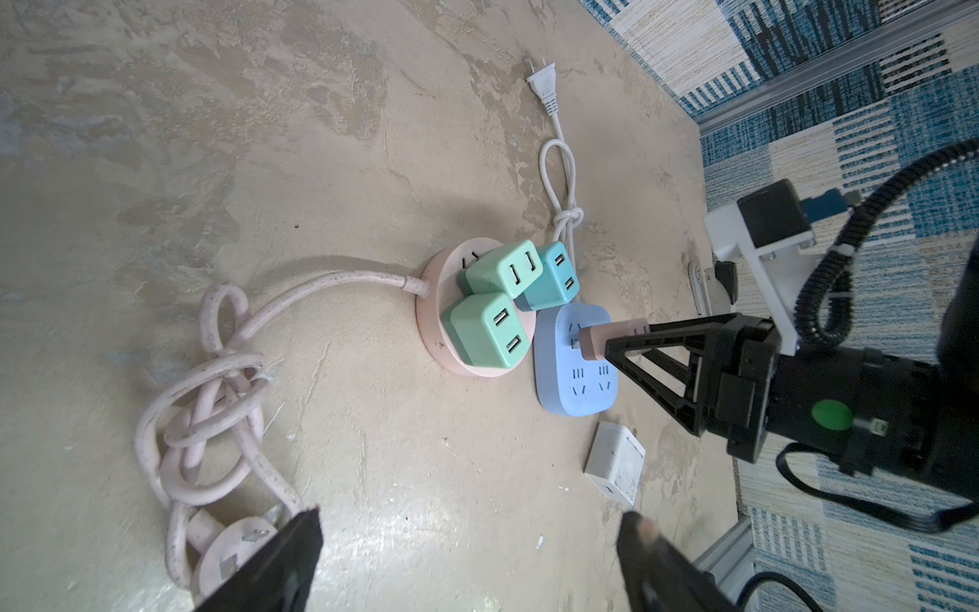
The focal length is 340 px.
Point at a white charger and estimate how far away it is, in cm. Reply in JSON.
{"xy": [617, 455], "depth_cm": 34.2}
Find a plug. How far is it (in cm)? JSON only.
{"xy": [484, 328], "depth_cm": 20.0}
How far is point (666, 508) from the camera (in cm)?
44.7
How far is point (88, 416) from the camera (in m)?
0.15
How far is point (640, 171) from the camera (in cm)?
51.6
